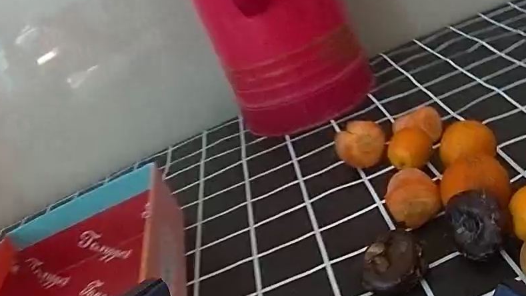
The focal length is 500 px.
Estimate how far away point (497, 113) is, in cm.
38.0
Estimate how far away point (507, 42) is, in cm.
48.9
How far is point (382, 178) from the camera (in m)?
0.362
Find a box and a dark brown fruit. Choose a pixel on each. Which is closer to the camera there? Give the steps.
Box: pixel (119, 237), depth ~ 40.8 cm
Dark brown fruit: pixel (393, 263), depth ~ 25.5 cm
Compare the depths: 25.5 < 40.8
Closer to the camera: dark brown fruit
